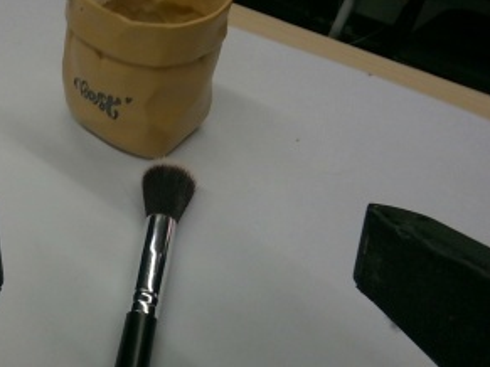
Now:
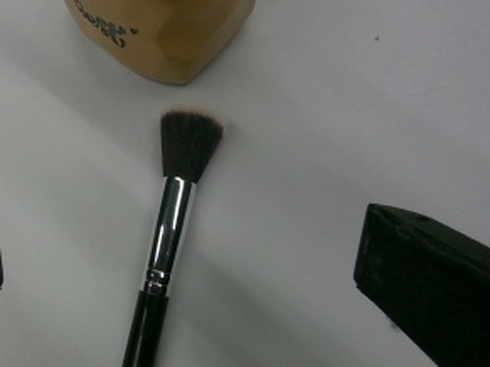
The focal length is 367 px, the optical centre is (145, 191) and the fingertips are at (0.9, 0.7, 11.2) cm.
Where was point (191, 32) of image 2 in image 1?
[172, 103]
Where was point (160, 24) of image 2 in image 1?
[151, 93]
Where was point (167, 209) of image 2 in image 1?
[153, 239]
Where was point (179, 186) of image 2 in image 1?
[163, 220]
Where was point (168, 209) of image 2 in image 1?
[154, 239]
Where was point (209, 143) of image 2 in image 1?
[186, 191]
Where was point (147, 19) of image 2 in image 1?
[141, 87]
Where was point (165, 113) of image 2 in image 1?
[148, 170]
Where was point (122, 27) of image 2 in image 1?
[118, 98]
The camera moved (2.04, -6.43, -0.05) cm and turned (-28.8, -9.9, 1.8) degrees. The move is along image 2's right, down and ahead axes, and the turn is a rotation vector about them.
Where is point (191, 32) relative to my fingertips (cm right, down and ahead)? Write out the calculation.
In image 1: (172, 103)
Lens distortion: small
Without the rotation = (172, 103) rotated by (28.8, 9.9, -1.8) degrees = (251, -154)
Shift in y = -154 - 32 = -186 px
Pixels from centre = -154 - 191 = -345 px
Depth = (focal length * move down - pixels from centre * move ahead) / shift = (367 * (-6.43) - (-345) * (-0.05)) / (-186) = (-2359.81 - 17.25) / (-186) = -2377.06 / (-186) = 12.8 cm
Right of the camera = (x - centre x) * depth / focal length = (191 - 145) * 12.8 / 367 = 1.6 cm
Down from the camera = (y - centre y) * depth / focal length = (32 - 191) * 12.8 / 367 = -5.5 cm
From the fingertips = (right, down, depth) - fingertips = (1.6, -5.5, 12.8) - (0.9, 0.7, 11.2) = (0.7, -6.2, 1.6) cm
Between the fingers? no
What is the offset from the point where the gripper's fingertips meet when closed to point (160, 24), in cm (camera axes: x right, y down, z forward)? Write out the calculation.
In image 1: (151, 93)
Lens distortion: small
Without the rotation = (151, 93) rotated by (28.8, 9.9, -1.8) degrees = (222, -168)
Shift in y = -168 - 24 = -192 px
Pixels from centre = -168 - 191 = -359 px
Depth = (focal length * move down - pixels from centre * move ahead) / shift = (367 * (-6.43) - (-359) * (-0.05)) / (-192) = (-2359.81 - 17.95) / (-192) = -2377.76 / (-192) = 12.4 cm
Right of the camera = (x - centre x) * depth / focal length = (160 - 145) * 12.4 / 367 = 0.5 cm
Down from the camera = (y - centre y) * depth / focal length = (24 - 191) * 12.4 / 367 = -5.6 cm
From the fingertips = (right, down, depth) - fingertips = (0.5, -5.6, 12.4) - (0.9, 0.7, 11.2) = (-0.4, -6.3, 1.2) cm
Between the fingers? no
